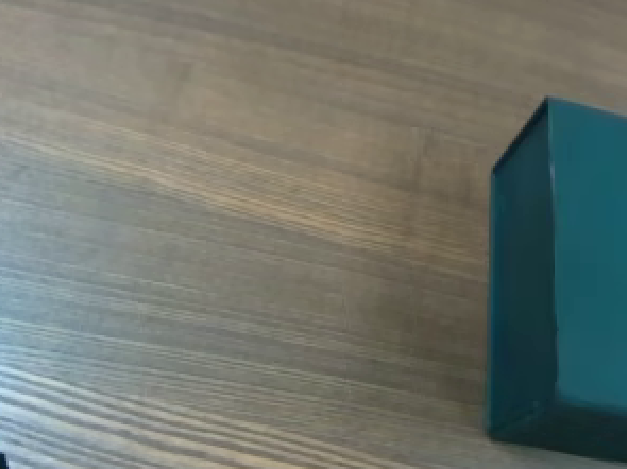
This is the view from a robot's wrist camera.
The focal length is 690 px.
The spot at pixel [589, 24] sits 55.8 cm from the camera.
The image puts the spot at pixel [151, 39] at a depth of 46.1 cm.
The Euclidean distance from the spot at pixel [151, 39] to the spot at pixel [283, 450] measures 27.9 cm.
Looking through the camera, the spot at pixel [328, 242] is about 41.3 cm away.
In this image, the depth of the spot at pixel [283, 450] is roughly 35.1 cm.
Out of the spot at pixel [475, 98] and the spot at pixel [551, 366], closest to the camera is the spot at pixel [551, 366].
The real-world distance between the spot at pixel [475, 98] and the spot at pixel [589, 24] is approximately 14.9 cm.
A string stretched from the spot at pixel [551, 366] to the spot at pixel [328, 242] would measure 15.0 cm.
